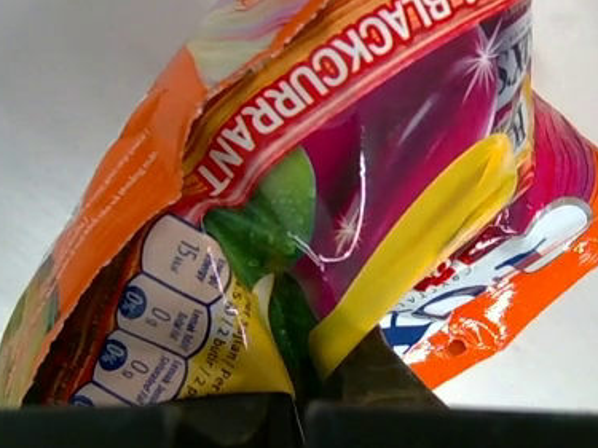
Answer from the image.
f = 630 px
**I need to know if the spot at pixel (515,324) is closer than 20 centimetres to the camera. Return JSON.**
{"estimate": true}

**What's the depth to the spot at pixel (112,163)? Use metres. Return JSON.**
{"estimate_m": 0.094}

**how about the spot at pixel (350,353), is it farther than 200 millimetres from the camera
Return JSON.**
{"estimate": false}

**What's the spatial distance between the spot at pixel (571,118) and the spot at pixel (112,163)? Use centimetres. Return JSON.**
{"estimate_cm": 22.2}

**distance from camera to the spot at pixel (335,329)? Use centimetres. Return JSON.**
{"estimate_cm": 9.0}

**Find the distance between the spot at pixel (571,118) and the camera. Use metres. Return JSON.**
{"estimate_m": 0.259}

